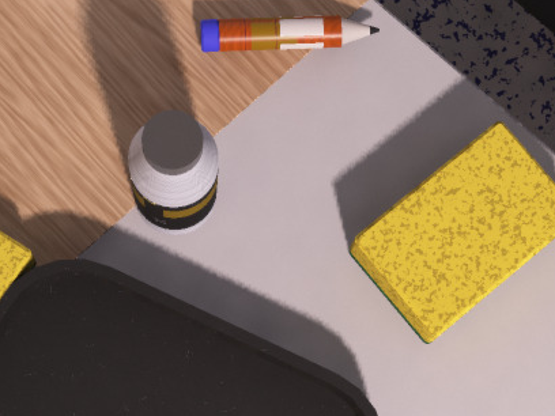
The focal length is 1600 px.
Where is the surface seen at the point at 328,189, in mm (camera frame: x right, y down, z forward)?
(29, -11, 915)

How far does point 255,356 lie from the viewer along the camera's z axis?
88.7cm

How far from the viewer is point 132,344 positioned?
885 mm

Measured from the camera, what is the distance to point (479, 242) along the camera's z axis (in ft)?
2.865

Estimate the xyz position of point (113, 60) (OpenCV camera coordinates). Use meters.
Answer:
(-0.094, -0.085, 0.922)

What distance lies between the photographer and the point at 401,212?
875mm

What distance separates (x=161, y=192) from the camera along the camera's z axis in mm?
811

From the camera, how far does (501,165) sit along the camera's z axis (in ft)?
2.898

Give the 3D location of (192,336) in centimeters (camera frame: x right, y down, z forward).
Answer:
(-4.7, 7.1, 88.8)

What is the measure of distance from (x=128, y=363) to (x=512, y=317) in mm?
217

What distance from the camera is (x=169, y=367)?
34.79 inches

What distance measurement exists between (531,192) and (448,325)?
89mm

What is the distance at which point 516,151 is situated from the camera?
2.904 ft

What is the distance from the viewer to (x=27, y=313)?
886 mm
